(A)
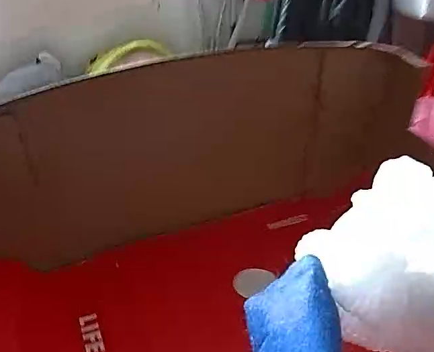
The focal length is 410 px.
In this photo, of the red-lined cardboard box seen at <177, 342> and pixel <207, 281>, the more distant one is pixel <207, 281>.
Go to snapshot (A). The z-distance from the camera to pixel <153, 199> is 11.9 inches.
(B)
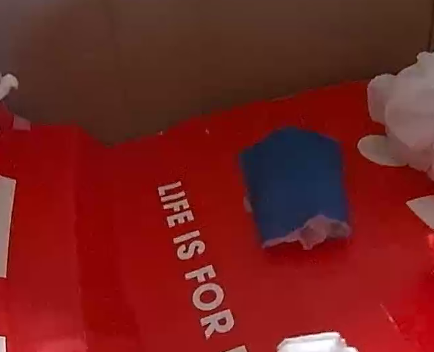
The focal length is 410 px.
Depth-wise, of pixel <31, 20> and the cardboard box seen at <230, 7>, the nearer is pixel <31, 20>.
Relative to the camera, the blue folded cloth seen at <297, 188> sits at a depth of 7.1 inches.
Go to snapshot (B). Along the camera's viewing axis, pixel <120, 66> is 9.0 inches out.
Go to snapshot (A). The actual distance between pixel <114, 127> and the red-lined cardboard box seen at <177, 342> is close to 5.6 inches.
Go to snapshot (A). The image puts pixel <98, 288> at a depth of 11.1 inches.
